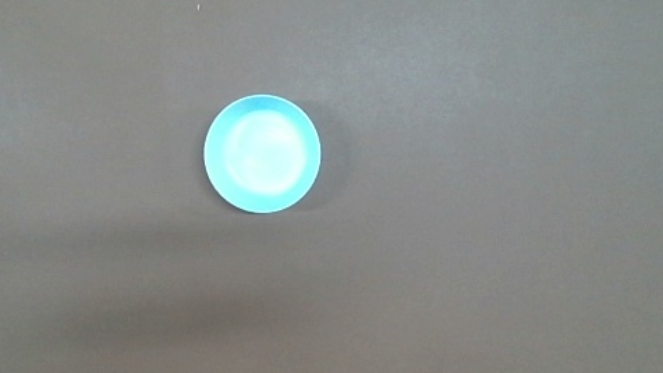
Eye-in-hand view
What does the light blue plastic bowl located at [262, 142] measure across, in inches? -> I'd put it at 4.8 inches.
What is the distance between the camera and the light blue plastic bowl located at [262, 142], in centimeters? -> About 58.3 centimeters.
